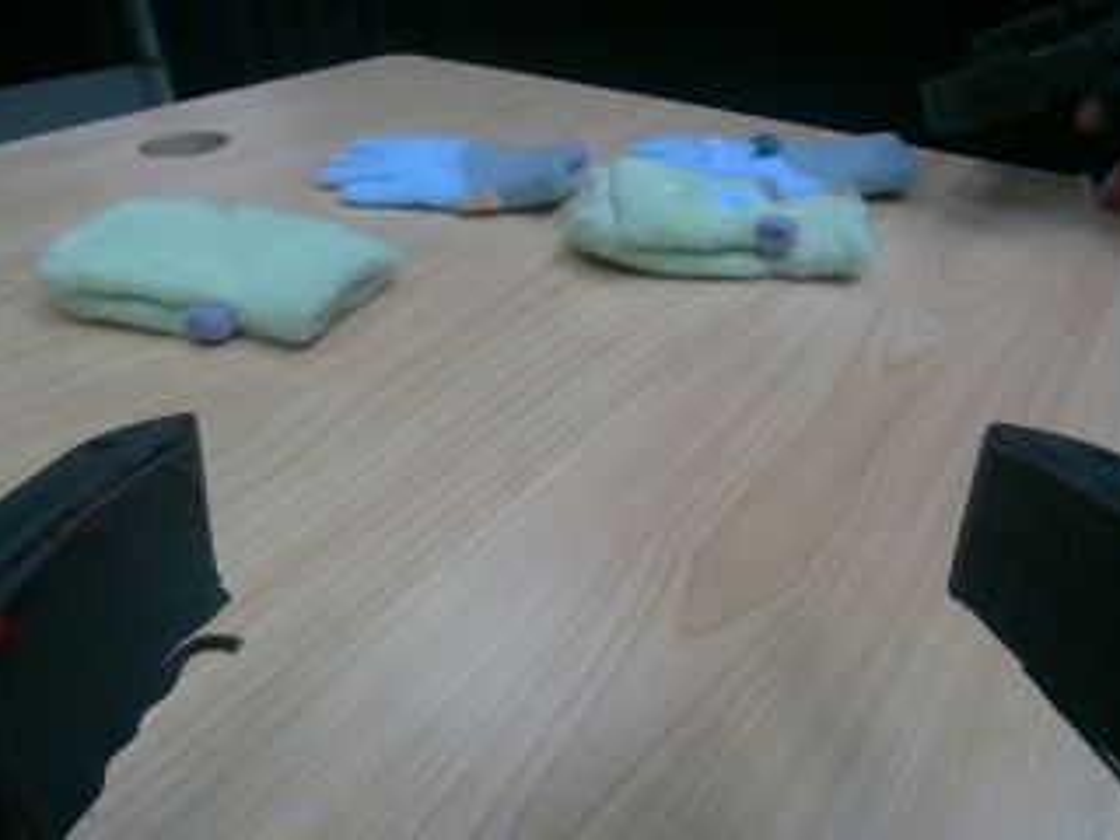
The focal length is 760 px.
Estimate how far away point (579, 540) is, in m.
0.180
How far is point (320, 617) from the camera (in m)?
0.161
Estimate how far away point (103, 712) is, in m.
0.069
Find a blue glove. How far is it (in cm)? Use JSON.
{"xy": [453, 169], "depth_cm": 36.0}
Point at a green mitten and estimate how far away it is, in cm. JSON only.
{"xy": [215, 267], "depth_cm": 25.8}
